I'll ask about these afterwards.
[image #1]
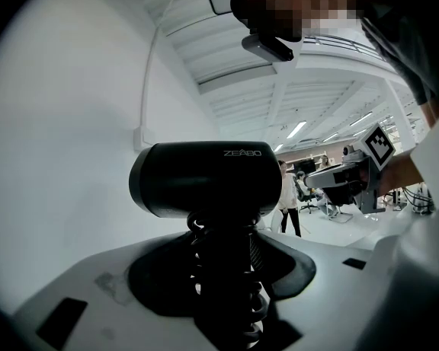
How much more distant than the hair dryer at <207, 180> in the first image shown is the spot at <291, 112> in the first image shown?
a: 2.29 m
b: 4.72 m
a
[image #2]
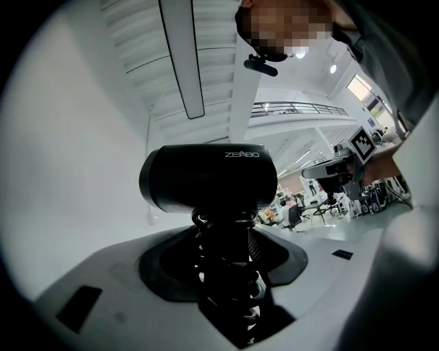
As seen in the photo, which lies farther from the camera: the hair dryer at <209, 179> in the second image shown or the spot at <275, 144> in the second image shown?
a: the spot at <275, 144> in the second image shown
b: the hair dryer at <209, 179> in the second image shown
a
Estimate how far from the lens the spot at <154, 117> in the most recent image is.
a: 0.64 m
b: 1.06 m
b
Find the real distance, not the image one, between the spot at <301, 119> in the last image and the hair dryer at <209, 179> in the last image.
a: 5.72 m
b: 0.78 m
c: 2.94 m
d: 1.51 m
c
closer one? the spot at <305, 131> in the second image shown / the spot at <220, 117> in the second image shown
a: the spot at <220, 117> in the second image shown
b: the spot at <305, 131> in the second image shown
a
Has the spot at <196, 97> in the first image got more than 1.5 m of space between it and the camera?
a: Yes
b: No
b
